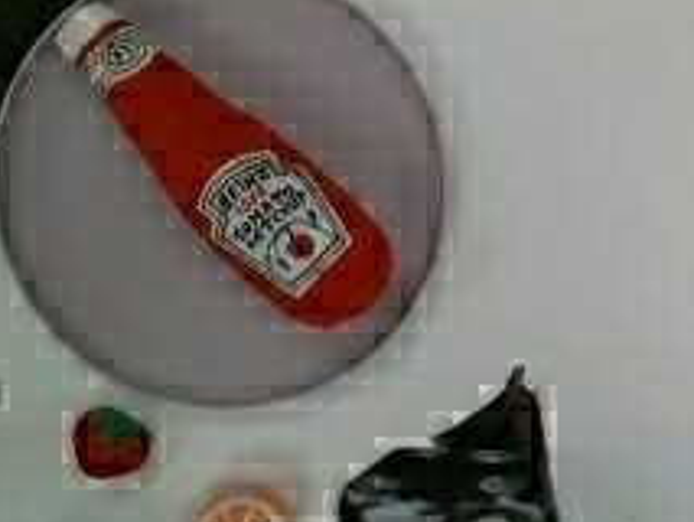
Estimate the distance from the camera to the round grey plate at <83, 305>.
[1] 100 mm
[2] 181 mm
[3] 330 mm
[4] 599 mm
Answer: 4
Could you estimate how far the red ketchup bottle at <232, 200> is from the camera?
[1] 903 mm
[2] 540 mm
[3] 324 mm
Answer: 2
How long would a straight line from the round grey plate at <83, 305> to the red ketchup bottle at <232, 200> be?
[1] 234 mm
[2] 120 mm
Answer: 2
